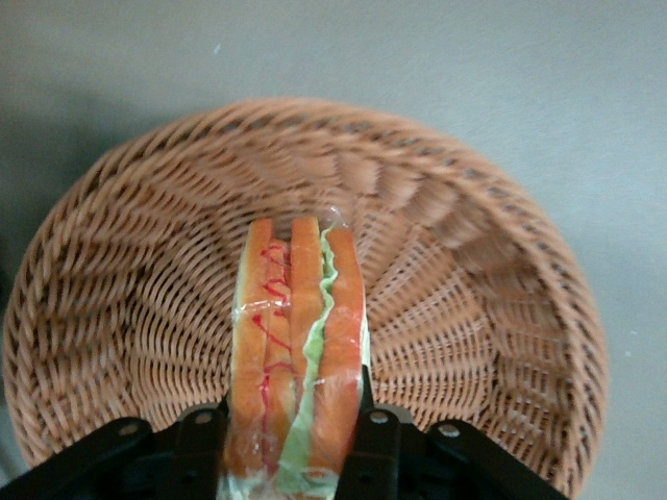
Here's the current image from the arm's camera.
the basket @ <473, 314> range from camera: 22.6 cm
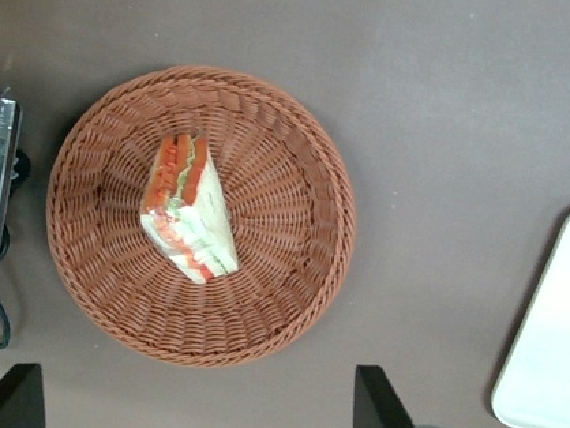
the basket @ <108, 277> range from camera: 53.8 cm
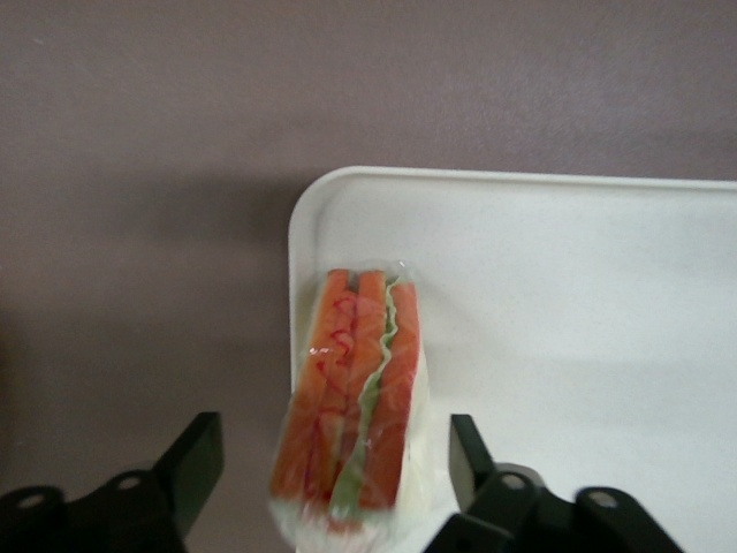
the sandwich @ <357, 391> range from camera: 16.6 cm
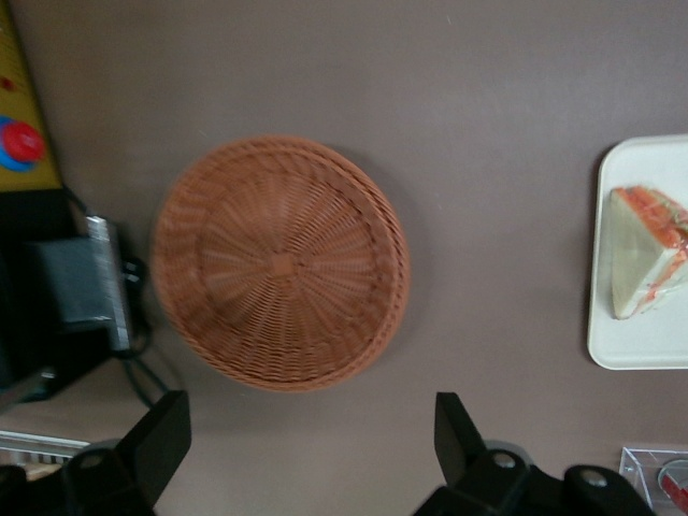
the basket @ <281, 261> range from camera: 50.6 cm
